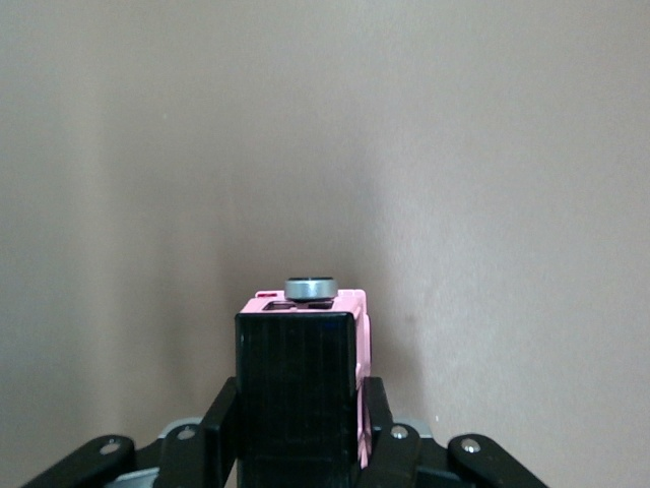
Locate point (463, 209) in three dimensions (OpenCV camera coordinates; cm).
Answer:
(6.2, -1.8, 18.0)

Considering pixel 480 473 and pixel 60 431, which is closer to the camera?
pixel 480 473

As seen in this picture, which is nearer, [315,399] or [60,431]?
[315,399]

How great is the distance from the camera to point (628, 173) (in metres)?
0.18

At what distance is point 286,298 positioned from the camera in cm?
14.1

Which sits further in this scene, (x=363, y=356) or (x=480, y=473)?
(x=363, y=356)

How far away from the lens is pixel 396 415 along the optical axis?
17.8cm

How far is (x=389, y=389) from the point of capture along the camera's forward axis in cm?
17.8

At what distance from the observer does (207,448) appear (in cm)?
11.4

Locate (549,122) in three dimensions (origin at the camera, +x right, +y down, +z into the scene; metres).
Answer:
(0.102, -0.058, 0.179)

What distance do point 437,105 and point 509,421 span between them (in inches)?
5.80

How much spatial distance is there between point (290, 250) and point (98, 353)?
4.19 inches

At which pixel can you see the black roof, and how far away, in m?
(301, 397), 0.130 m

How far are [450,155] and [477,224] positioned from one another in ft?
0.11

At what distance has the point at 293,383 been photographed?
130 mm

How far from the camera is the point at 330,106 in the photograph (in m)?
0.19

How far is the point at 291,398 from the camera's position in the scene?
0.13m

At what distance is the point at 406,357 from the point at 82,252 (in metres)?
0.16
